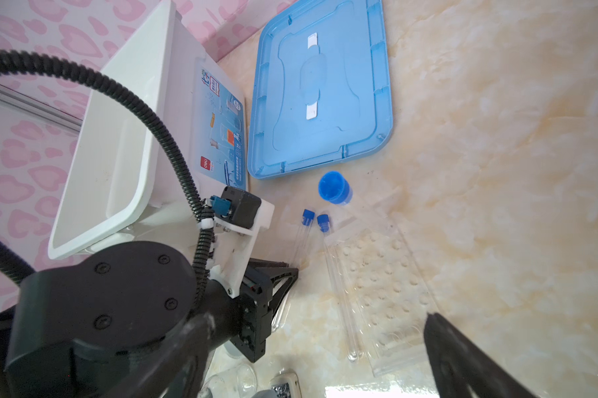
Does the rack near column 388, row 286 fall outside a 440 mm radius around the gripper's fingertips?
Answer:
No.
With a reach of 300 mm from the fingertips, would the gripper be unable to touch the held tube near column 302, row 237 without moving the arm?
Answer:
No.
